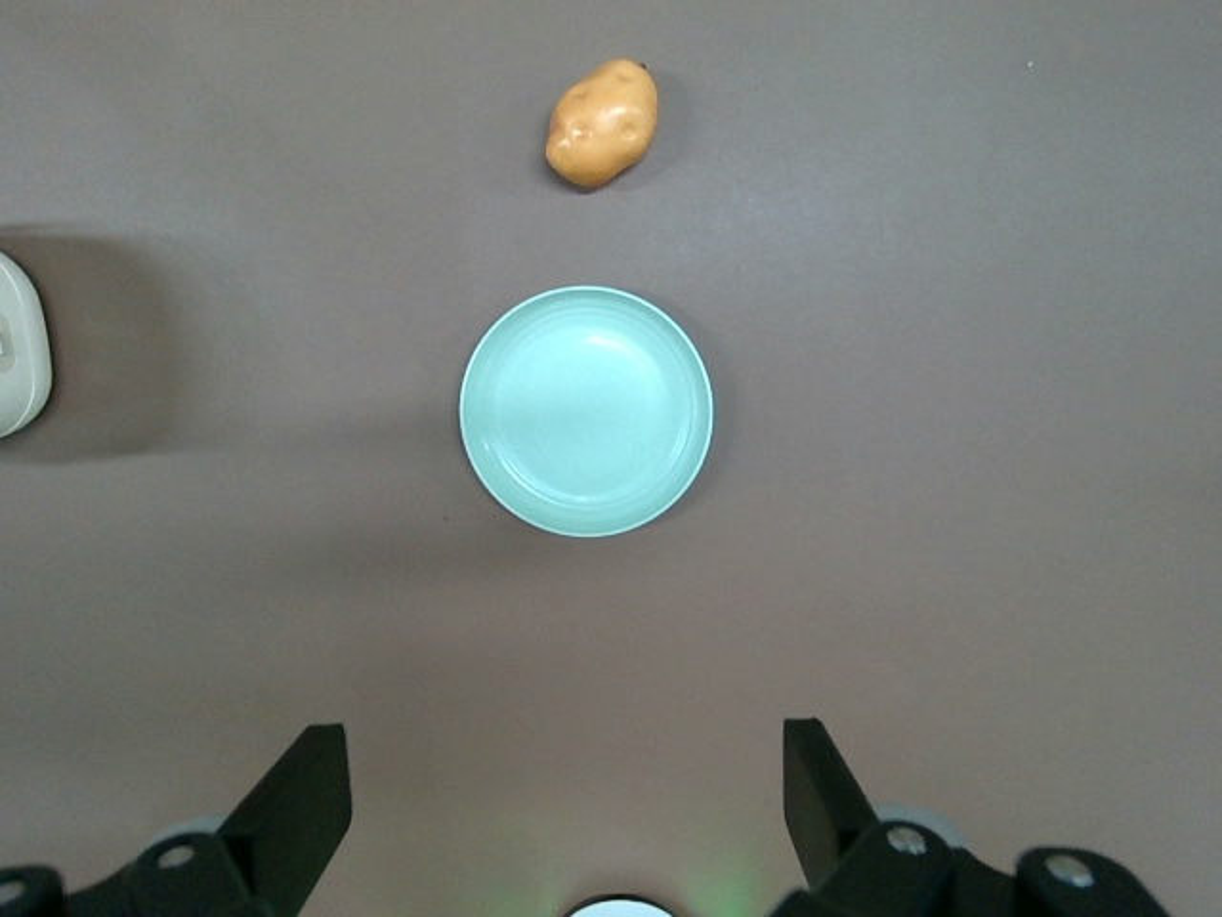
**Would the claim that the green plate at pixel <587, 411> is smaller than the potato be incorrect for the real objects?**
Yes

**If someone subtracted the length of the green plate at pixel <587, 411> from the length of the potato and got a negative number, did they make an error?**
No

